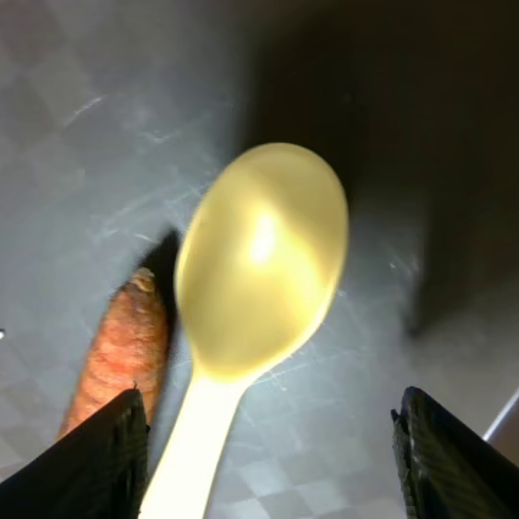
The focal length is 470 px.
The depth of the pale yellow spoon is 84mm.
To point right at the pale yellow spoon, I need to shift 0mm to the right and 38mm up.
